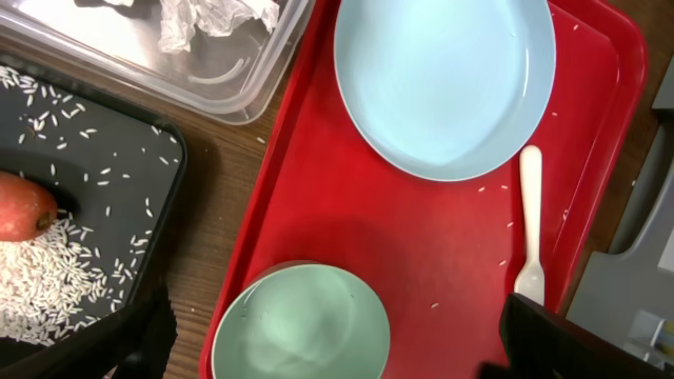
How far away does the tray at 421,305 sit from the point where this was shot? A rough figure will do. 12 inches
Which is nearer to the camera, would you say: point 317,131 or the white spoon at 530,227? point 317,131
Could you tell me how far apart the white spoon at 530,227 and the carrot at 22,205 really are? A rough figure will do. 15 inches
Quick one: depth of the carrot at 22,205? A rough figure will do. 8 inches
Does point 363,274 appear closer to the camera than point 253,84 in this picture? Yes or no? no
What's the distance from my viewpoint to point 289,128? A rough figure will do. 10 inches
